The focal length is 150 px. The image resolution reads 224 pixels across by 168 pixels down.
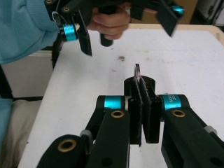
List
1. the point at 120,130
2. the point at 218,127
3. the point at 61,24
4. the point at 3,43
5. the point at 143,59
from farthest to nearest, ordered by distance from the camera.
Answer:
the point at 143,59, the point at 3,43, the point at 218,127, the point at 61,24, the point at 120,130

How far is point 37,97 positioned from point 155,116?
618mm

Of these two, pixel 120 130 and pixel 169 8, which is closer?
pixel 120 130

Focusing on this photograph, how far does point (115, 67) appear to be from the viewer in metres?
0.386

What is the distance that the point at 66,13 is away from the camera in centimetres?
14.3

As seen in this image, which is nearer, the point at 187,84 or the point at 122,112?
the point at 122,112

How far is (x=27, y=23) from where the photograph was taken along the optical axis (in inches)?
11.78

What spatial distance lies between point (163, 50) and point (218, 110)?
22.2 cm

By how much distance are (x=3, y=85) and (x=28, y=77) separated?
770 millimetres

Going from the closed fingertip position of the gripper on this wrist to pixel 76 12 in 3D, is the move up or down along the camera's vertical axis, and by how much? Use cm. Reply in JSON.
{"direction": "up", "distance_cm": 7.5}

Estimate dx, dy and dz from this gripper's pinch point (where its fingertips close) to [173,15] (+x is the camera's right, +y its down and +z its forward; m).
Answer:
(0.050, -0.080, 0.047)

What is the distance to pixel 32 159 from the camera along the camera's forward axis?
0.236m

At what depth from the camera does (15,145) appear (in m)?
0.413

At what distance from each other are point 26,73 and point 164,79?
4.357ft

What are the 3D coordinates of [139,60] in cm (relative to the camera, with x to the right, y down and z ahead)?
(7.5, -6.3, 40.7)

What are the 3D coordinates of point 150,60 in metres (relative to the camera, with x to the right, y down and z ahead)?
(0.104, -0.064, 0.408)

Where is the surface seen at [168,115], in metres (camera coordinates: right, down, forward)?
(0.025, 0.014, 0.066)

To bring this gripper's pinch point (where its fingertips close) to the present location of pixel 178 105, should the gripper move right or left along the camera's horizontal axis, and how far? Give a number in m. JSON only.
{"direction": "right", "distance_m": 0.018}

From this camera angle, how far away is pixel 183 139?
51 millimetres

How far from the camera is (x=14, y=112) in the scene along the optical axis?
0.457m

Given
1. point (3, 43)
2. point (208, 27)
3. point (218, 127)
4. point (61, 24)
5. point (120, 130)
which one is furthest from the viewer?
point (208, 27)

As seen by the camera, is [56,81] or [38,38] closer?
[38,38]

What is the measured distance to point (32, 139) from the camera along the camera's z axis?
0.847ft

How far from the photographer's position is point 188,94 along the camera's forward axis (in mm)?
324

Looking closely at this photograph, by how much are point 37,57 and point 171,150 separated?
65.68 inches

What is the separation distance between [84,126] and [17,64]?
1.466 meters

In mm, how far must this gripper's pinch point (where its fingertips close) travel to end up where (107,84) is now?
234
